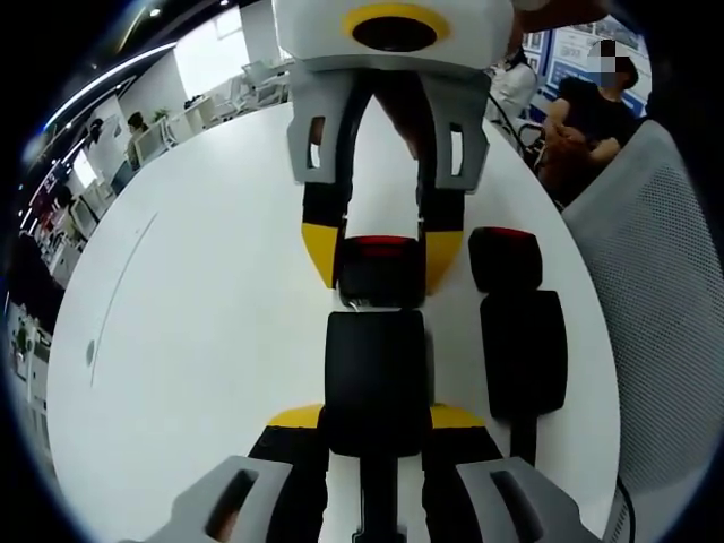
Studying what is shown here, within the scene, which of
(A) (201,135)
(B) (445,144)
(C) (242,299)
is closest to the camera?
(B) (445,144)

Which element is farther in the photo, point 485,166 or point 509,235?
point 485,166

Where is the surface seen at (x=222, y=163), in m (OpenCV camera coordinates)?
(-0.243, -0.205, 0.295)

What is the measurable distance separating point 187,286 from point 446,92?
0.246 metres

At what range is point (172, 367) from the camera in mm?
139

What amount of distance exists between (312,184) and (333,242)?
0.116ft

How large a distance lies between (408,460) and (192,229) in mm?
303

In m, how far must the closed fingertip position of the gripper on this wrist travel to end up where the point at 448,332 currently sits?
0.064

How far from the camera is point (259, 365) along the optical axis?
0.464 feet

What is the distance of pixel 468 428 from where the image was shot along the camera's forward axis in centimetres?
7.5

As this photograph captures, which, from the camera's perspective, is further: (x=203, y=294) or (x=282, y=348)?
(x=203, y=294)

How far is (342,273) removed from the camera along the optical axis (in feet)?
0.496

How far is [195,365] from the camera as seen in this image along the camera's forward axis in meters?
0.140

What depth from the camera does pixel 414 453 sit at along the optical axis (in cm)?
9.4

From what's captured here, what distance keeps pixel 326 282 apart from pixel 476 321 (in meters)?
0.104

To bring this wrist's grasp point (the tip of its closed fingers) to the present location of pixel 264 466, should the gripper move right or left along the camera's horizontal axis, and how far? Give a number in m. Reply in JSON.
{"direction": "left", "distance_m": 0.036}

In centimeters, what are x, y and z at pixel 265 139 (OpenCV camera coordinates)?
(-18.1, -25.4, 32.0)

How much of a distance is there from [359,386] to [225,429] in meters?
0.105

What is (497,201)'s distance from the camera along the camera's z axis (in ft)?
0.689

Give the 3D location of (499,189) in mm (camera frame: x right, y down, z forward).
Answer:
(140, -110, 220)

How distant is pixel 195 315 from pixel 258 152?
10.53 inches

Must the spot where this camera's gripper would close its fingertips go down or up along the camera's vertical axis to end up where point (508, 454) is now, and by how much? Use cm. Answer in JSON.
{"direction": "down", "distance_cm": 4.2}

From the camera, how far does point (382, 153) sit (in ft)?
0.848

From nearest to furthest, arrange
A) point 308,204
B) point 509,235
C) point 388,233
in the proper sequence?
1. point 308,204
2. point 509,235
3. point 388,233

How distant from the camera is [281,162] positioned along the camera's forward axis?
10.45 inches

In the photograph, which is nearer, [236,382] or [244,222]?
[236,382]

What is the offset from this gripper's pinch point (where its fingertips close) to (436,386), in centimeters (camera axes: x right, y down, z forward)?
(3.5, -0.1, 1.6)
